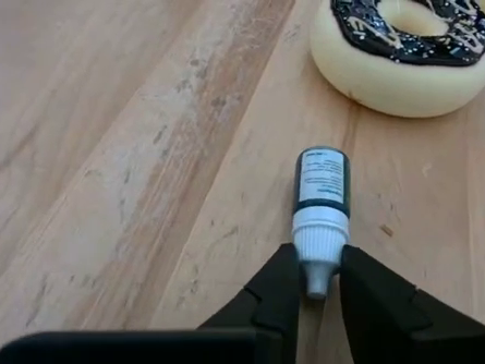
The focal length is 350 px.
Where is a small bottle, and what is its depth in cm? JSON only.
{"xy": [320, 199], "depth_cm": 11.4}
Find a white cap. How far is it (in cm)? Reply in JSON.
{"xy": [320, 222], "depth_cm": 11.1}
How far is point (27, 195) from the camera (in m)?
0.118
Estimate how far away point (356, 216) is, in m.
0.126
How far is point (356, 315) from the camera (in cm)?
8.4
